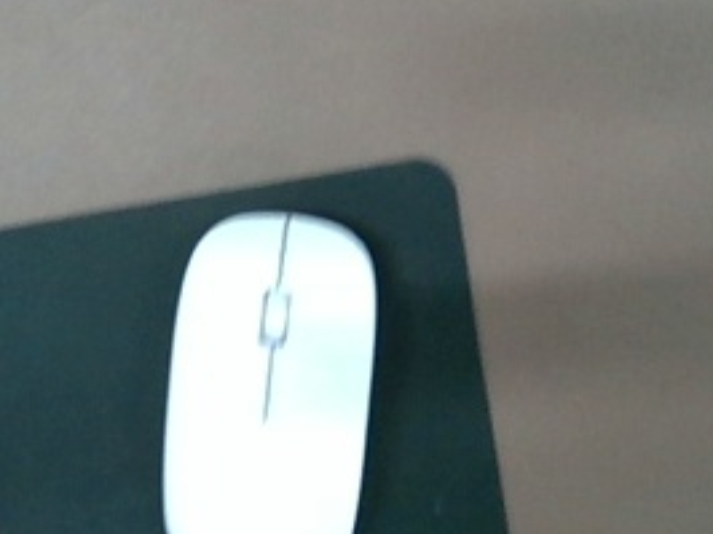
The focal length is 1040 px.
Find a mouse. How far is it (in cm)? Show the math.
Pixel: (274, 347)
Edge pixels: (167, 390), (367, 407)
Size in the image = √((367 − 167)² + (407 − 390)²) = 201 px
Actual size ≈ 5.8 cm
Distance from the camera = focal length × actual size / size in the image = 1040 × 5.8 / 201 = 30.0 cm
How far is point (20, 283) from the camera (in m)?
0.321
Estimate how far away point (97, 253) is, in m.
0.318
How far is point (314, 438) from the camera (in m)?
0.301
